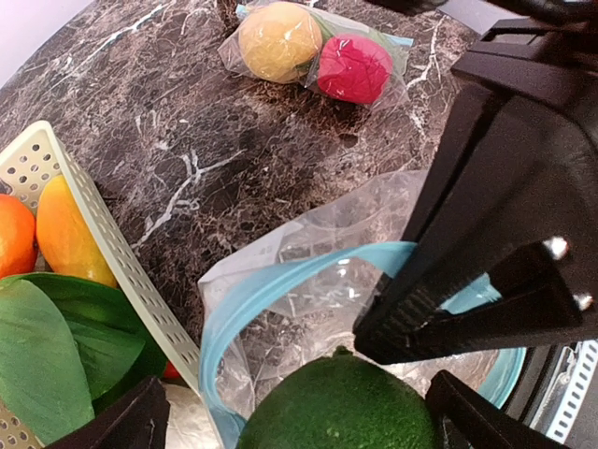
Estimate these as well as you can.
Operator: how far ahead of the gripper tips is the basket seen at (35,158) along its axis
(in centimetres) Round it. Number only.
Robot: 14
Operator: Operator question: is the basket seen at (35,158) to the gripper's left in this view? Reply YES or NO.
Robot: YES.
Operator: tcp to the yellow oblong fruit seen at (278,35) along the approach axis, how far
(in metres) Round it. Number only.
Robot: 0.22
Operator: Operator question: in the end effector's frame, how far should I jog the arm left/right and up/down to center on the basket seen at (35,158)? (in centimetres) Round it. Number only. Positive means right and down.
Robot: [-21, -6]
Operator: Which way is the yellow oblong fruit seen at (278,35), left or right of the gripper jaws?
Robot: left
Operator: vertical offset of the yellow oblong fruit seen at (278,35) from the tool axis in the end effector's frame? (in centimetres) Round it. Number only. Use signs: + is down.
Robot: -14
